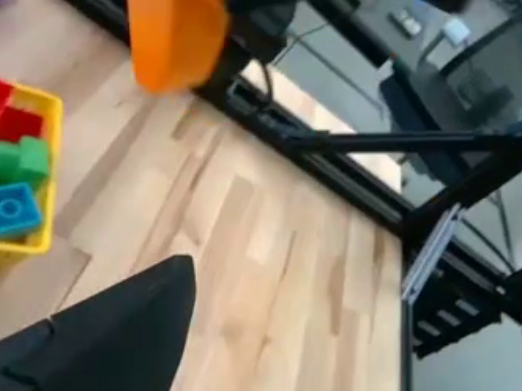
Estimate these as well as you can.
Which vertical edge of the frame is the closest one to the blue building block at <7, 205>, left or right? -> left
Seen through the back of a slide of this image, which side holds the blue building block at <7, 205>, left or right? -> right
